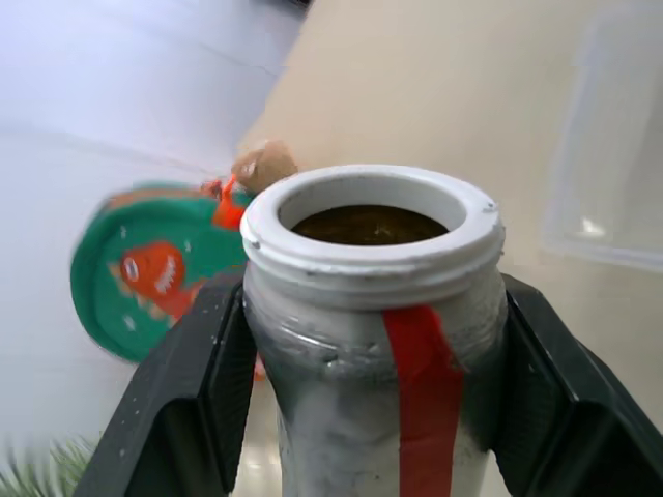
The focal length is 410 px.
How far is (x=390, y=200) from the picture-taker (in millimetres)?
80

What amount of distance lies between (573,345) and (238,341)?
56mm

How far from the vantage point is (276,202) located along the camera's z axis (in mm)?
73

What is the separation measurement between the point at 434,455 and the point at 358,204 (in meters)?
0.047

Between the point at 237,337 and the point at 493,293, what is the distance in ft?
0.145

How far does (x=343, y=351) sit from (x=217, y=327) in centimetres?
2.3

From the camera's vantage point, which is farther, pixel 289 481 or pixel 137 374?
pixel 289 481

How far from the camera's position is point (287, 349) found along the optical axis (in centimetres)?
6.4

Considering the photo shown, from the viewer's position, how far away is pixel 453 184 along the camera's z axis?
7.4 centimetres

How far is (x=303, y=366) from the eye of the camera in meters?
0.063

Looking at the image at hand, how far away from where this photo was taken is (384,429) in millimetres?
64

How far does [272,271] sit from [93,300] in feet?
1.494

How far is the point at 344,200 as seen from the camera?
8.0 cm

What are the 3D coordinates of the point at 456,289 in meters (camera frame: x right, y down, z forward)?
(0.018, 0.006, 0.059)

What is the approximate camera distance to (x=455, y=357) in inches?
2.39

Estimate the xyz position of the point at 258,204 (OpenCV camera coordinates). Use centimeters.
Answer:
(-1.3, -0.8, 7.2)

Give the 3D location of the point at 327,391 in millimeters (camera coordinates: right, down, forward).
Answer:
(-1, 22, 63)

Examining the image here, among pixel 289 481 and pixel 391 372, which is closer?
pixel 391 372

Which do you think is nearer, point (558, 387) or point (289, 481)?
point (558, 387)

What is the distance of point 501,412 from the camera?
0.244 ft

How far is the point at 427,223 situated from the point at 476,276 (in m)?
0.020
